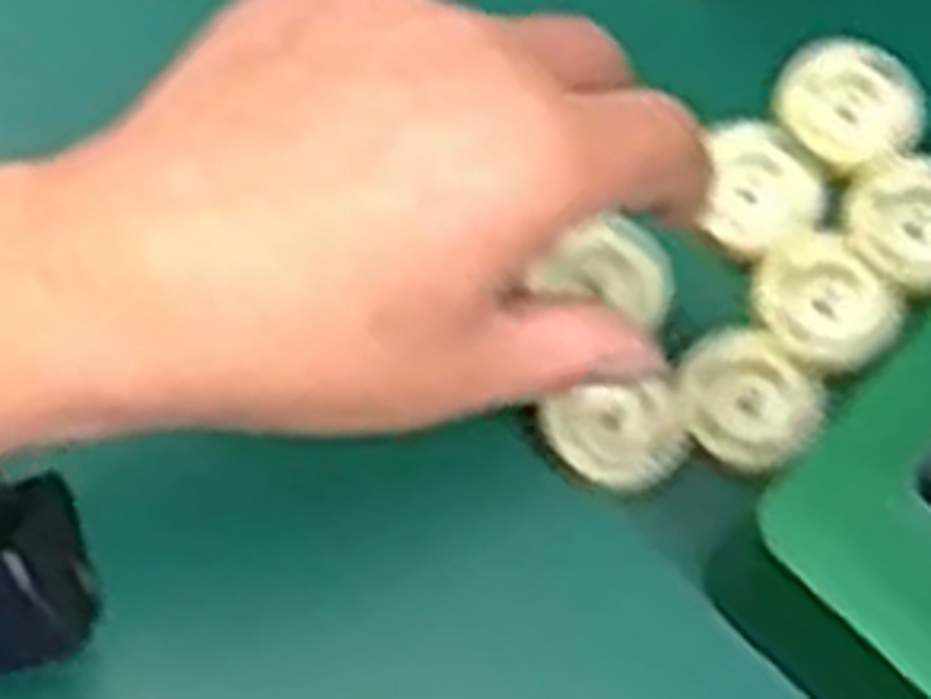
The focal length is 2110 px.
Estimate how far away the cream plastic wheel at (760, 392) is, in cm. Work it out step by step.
Edges: (689, 349), (802, 451)
Physical span ~ 3.4 cm
Apparent span = sqrt((802 - 689)**2 + (451 - 349)**2) = 152 px
Distance = focal length * physical span / apparent span = 2110 * 3.4 / 152 = 47.2 cm
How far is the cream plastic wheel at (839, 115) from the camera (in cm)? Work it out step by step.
Edges: (797, 50), (901, 155)
Physical span ~ 3.5 cm
Apparent span = sqrt((901 - 797)**2 + (155 - 50)**2) = 148 px
Distance = focal length * physical span / apparent span = 2110 * 3.5 / 148 = 49.9 cm
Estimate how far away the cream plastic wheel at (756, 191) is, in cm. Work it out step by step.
Edges: (751, 120), (751, 262)
Physical span ~ 3.3 cm
Apparent span = 262 - 120 = 142 px
Distance = focal length * physical span / apparent span = 2110 * 3.3 / 142 = 49.0 cm
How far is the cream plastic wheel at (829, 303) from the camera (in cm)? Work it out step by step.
Edges: (771, 250), (877, 357)
Physical span ~ 3.4 cm
Apparent span = sqrt((877 - 771)**2 + (357 - 250)**2) = 151 px
Distance = focal length * physical span / apparent span = 2110 * 3.4 / 151 = 47.5 cm
